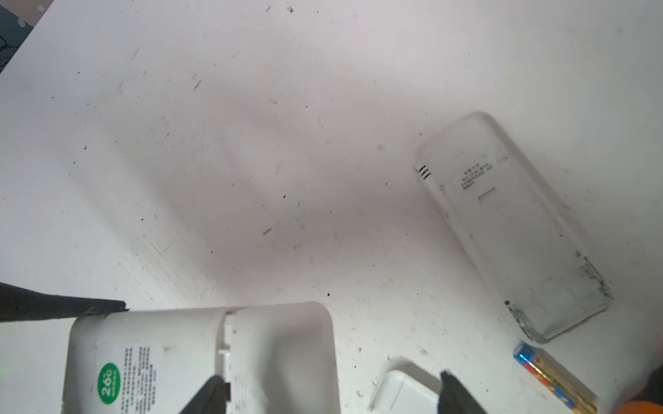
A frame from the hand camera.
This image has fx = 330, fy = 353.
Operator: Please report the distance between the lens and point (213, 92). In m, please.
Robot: roughly 0.304 metres
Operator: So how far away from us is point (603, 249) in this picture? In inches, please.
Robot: roughly 7.5 inches
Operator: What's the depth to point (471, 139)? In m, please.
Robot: roughly 0.211 metres
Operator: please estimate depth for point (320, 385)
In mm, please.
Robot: roughly 102 millimetres
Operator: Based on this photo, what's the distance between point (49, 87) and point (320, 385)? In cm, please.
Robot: roughly 46.1 centimetres
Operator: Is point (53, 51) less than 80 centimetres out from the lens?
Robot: yes
